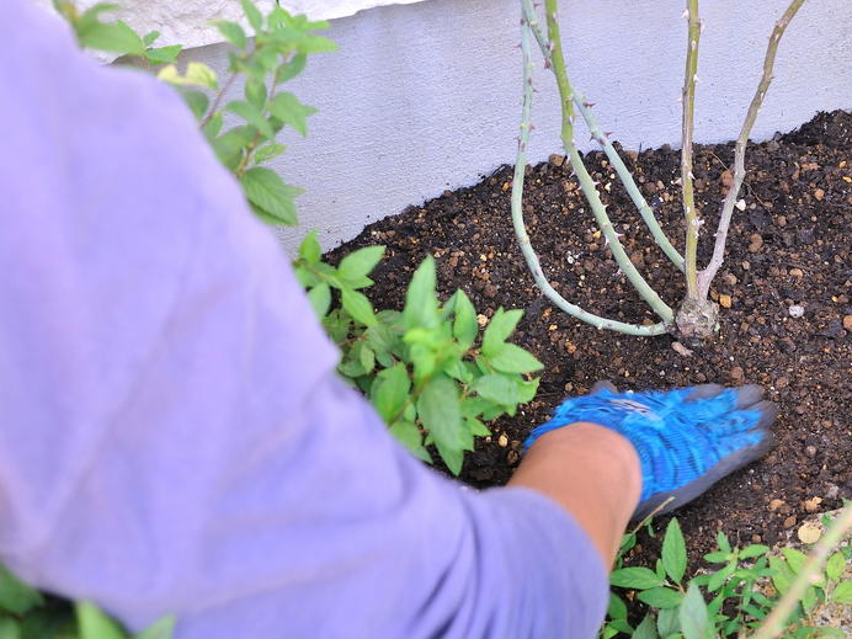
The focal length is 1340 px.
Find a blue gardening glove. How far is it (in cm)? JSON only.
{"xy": [677, 435], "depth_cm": 109.5}
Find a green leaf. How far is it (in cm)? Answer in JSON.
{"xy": [441, 413], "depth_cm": 80.4}
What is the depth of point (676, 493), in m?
1.08
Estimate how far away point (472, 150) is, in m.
1.25
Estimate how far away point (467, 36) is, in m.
1.16
